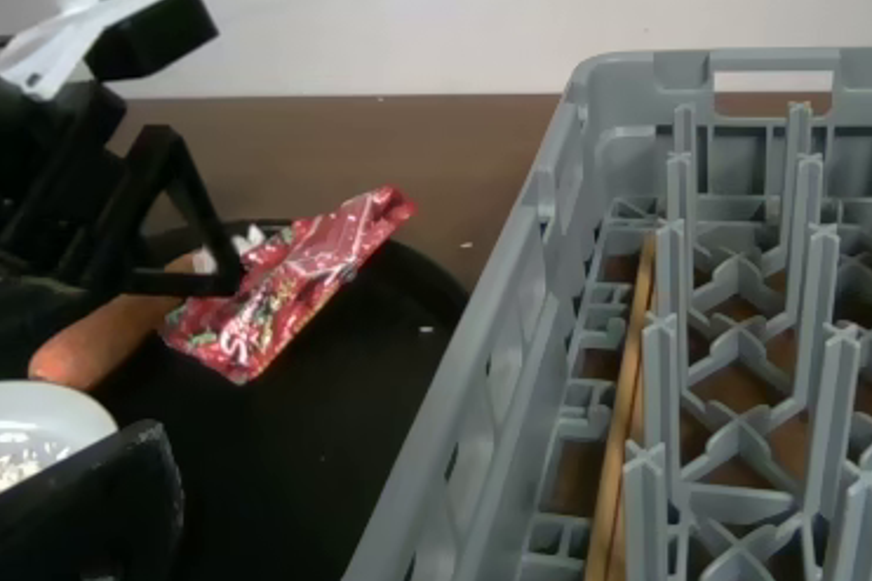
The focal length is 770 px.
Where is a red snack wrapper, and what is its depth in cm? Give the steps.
Pixel: (236, 330)
Endpoints: (201, 358), (365, 193)
Span in the image = √((365 − 201)² + (358 − 193)²) = 233 px
True span ≈ 11.8 cm
Distance from the camera = focal length × true span / span in the image = 770 × 11.8 / 233 = 39.0 cm
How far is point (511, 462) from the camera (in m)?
0.242
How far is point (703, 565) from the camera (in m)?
0.245
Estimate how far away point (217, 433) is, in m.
0.339
